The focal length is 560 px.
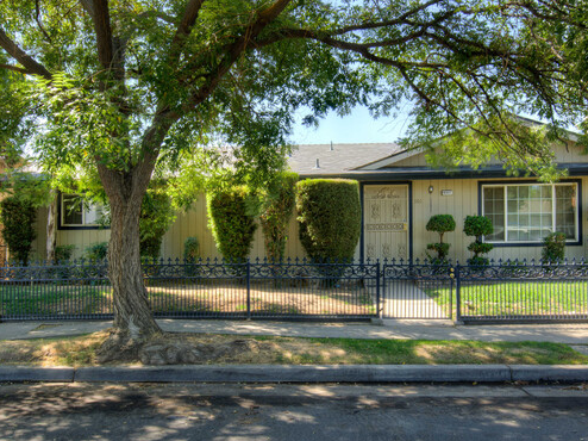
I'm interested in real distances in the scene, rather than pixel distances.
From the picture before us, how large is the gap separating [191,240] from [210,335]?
7.32 meters

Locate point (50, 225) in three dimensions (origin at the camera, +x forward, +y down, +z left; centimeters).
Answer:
(1602, 15, 677)

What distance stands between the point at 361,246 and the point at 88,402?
10.0 metres

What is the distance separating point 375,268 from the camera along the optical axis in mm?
9960

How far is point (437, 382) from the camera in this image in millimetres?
6936

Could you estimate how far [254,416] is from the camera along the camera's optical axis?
226 inches

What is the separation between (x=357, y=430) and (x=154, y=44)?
5496 millimetres

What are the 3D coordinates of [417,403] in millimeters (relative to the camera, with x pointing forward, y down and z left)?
(6082, 2028, -1372)

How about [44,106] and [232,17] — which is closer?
[44,106]

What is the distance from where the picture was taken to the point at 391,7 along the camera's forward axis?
8682 millimetres

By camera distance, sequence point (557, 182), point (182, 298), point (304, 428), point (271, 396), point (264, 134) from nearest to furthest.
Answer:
point (304, 428)
point (271, 396)
point (264, 134)
point (182, 298)
point (557, 182)

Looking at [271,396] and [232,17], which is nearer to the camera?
[271,396]

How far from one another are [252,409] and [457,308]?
5024mm

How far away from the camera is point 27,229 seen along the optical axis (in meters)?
16.3

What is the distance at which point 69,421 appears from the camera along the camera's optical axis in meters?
5.76

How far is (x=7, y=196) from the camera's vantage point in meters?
16.3

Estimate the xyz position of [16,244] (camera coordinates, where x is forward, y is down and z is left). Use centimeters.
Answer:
(1622, 69, 780)

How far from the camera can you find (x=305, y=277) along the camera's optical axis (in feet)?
32.3

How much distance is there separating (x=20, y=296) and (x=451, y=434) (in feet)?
29.2

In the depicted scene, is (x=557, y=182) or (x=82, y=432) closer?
(x=82, y=432)

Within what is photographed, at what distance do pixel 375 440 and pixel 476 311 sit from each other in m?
5.90

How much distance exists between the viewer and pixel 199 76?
7.66 meters

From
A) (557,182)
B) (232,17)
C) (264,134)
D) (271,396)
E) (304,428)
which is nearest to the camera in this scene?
(304,428)
